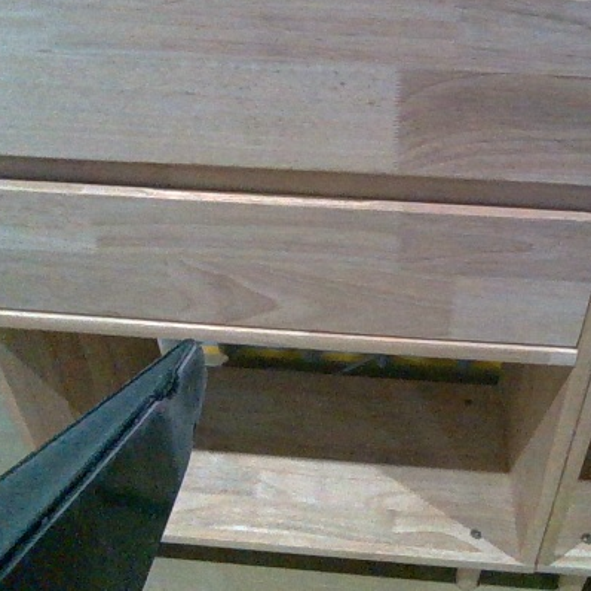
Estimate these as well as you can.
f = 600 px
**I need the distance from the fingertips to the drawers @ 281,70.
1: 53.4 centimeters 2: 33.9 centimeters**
2: 33.9 centimeters

